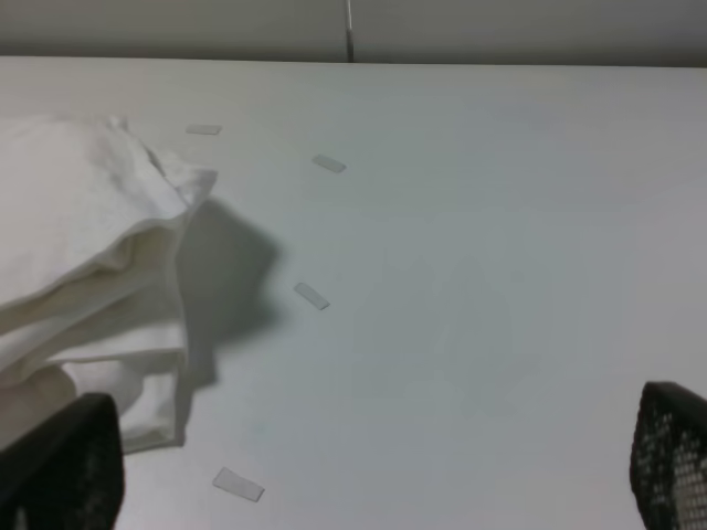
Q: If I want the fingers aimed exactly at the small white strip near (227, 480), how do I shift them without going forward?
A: left by 6.6 cm and down by 15.0 cm
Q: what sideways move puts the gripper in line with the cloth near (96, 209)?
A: left by 13.0 cm
